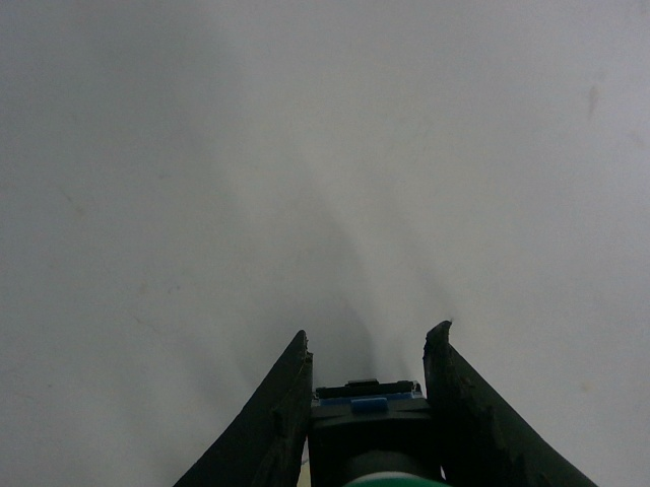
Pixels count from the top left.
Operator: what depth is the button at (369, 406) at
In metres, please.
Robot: 0.090 m
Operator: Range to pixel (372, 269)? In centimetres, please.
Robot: 12.7 cm
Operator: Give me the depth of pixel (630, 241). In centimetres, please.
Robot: 12.6 cm
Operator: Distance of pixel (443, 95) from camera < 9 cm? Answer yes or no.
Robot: no
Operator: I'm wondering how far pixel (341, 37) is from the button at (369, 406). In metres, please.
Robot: 0.106 m
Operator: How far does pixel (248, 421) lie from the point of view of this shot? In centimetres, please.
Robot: 7.0 cm
